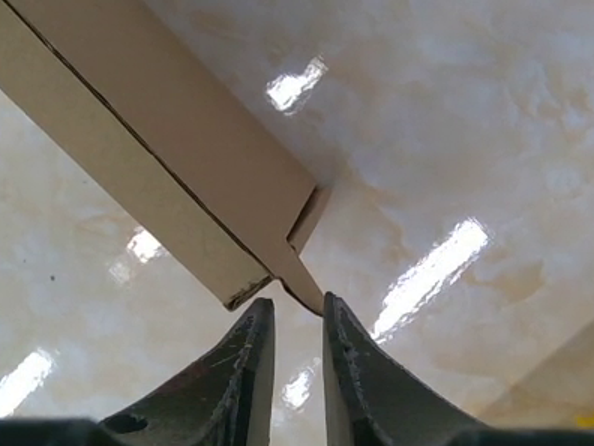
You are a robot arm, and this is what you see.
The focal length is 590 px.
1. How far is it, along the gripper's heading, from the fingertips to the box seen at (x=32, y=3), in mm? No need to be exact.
Estimated 64 mm.
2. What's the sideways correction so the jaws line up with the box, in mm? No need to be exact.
70 mm to the left.
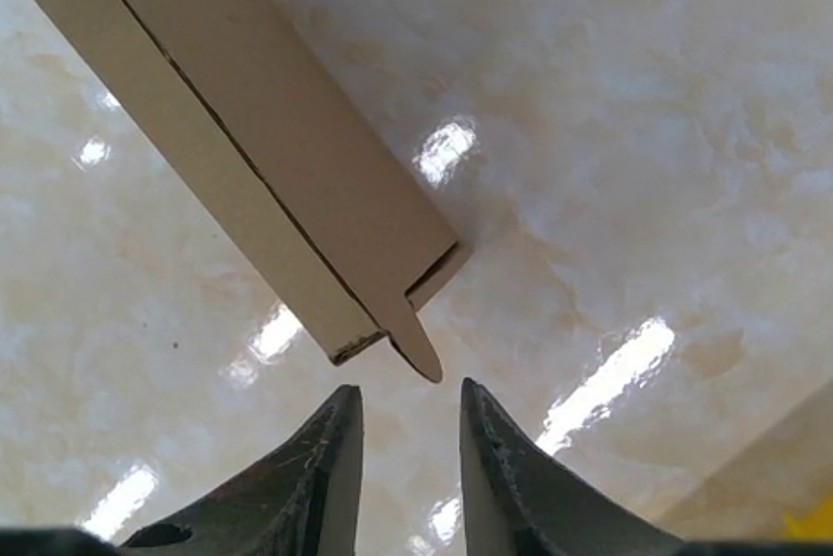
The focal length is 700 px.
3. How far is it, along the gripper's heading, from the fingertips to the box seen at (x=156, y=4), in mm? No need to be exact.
Estimated 84 mm.
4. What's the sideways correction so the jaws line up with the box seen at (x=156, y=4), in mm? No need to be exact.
62 mm to the left.
